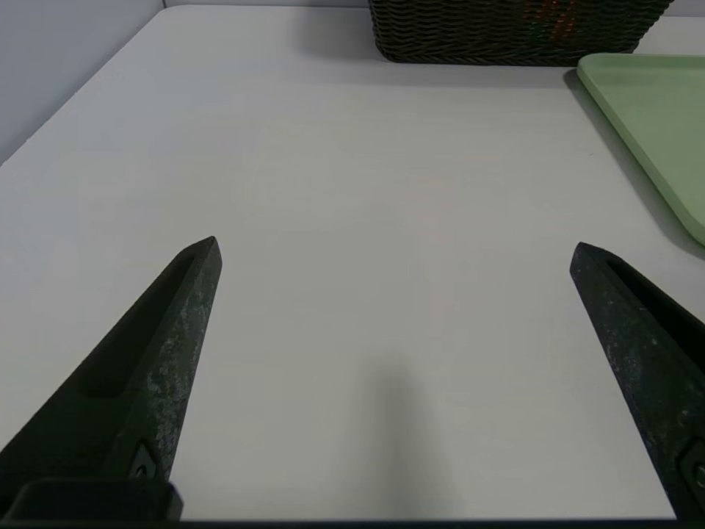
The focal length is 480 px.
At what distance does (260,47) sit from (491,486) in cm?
44.0

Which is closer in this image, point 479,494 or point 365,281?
point 479,494

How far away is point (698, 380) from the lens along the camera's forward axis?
0.075m

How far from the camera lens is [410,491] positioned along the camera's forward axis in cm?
16.5

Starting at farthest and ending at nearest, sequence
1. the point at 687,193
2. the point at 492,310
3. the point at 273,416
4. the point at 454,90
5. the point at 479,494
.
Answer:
the point at 454,90 → the point at 687,193 → the point at 492,310 → the point at 273,416 → the point at 479,494

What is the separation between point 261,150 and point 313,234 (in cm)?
9.7

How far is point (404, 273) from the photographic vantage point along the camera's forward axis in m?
0.243

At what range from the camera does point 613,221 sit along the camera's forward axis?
27.3cm

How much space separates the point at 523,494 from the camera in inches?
6.47

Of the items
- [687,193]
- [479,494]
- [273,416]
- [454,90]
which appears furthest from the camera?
[454,90]

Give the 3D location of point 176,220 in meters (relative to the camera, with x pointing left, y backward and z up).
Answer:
(0.102, -0.275, 0.026)

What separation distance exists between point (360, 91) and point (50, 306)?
280 millimetres

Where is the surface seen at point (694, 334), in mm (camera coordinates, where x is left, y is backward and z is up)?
(-63, -85, -13)

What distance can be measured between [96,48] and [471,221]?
1.280 feet

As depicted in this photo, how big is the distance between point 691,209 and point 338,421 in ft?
0.793

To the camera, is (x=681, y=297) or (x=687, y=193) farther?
(x=687, y=193)

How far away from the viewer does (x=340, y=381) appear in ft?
0.647

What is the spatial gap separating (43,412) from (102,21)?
48.9cm

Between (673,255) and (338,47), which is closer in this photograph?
(673,255)

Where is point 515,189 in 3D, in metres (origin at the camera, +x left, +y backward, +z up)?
(-0.102, -0.295, 0.047)

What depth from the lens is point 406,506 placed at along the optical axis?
6.37 inches

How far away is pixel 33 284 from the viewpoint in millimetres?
238

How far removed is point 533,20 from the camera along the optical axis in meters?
0.396
